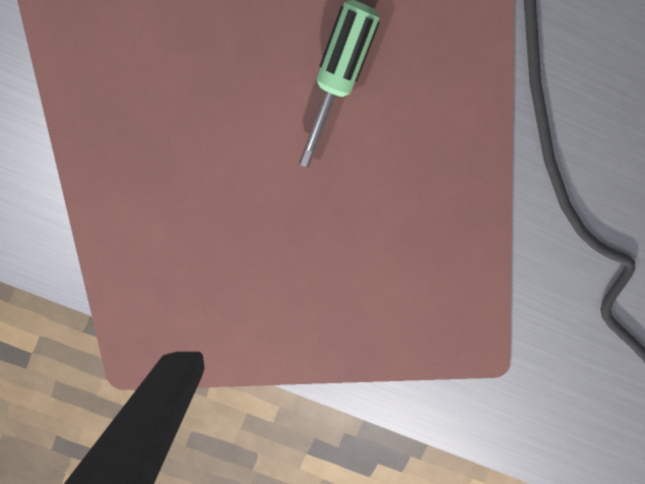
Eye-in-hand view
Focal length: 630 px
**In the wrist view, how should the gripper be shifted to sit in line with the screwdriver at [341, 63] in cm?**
3.2 to the left; 2.4 up

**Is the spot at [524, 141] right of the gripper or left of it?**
right

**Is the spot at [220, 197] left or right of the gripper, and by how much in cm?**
10.7 to the left

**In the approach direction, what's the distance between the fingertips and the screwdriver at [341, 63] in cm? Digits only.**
24.3

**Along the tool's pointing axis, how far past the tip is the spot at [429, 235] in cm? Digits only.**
25.7

